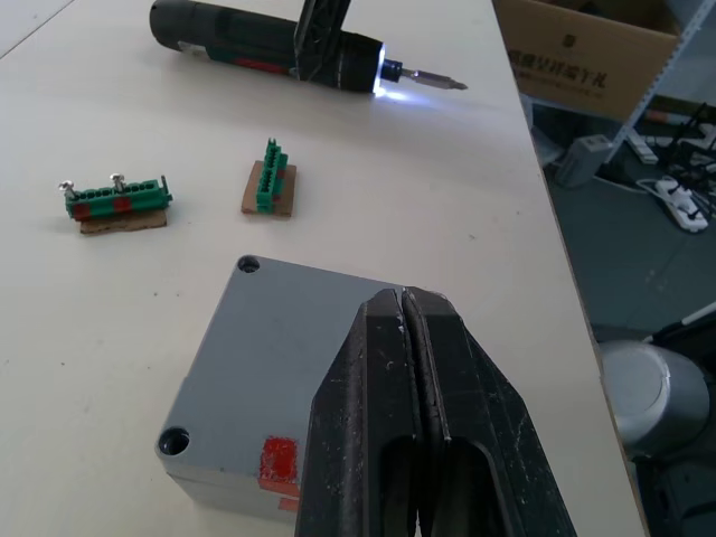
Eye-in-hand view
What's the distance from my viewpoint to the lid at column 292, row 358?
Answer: I'd say 0.141 metres.
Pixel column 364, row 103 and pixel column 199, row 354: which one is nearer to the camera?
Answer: pixel column 199, row 354
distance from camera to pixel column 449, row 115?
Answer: Depth: 0.345 metres.
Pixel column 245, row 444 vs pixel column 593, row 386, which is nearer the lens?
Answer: Pixel column 245, row 444, by the look of it.
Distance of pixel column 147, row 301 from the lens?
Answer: 0.209 metres, roughly.
